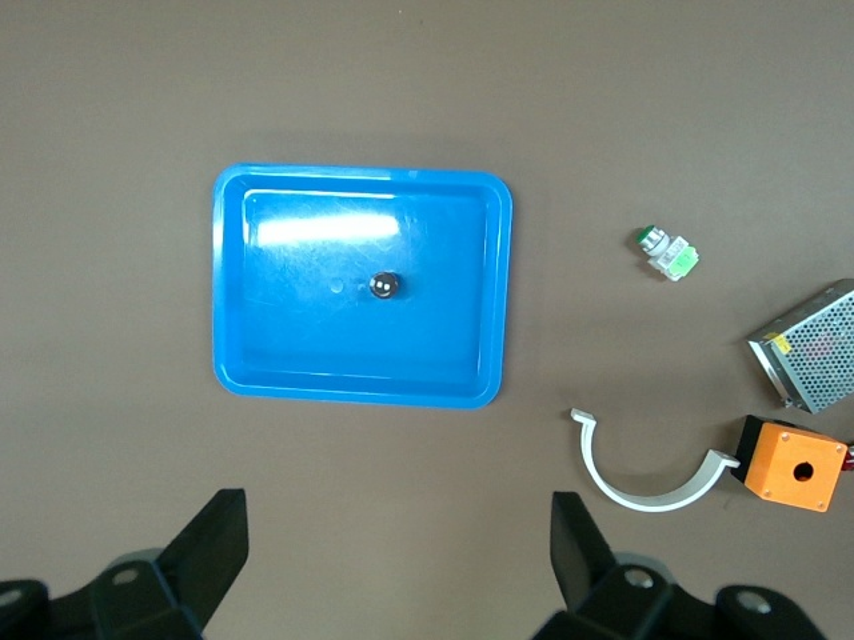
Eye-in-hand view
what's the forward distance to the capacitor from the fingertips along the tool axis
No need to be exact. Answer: Roughly 0.41 meters ahead of the tips.
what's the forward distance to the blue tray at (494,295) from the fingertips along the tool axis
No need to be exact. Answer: Roughly 0.42 meters ahead of the tips.
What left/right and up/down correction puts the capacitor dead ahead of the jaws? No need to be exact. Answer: 0.04 meters to the left and 0.07 meters up, then it's aligned.
